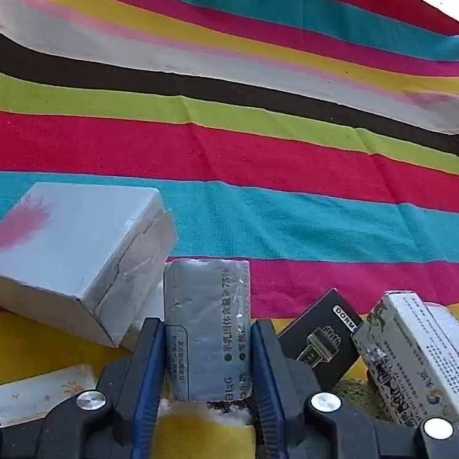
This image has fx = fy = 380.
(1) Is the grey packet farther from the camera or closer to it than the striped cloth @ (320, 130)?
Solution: closer
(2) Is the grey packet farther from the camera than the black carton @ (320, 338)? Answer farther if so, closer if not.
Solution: closer
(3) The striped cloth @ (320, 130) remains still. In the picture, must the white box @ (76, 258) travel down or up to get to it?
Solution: up
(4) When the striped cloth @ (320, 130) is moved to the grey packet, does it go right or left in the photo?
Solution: left
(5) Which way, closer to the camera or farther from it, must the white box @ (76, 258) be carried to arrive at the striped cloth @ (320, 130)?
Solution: farther
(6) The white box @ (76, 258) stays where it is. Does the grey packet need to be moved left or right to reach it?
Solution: left
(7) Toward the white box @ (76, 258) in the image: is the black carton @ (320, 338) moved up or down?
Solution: up
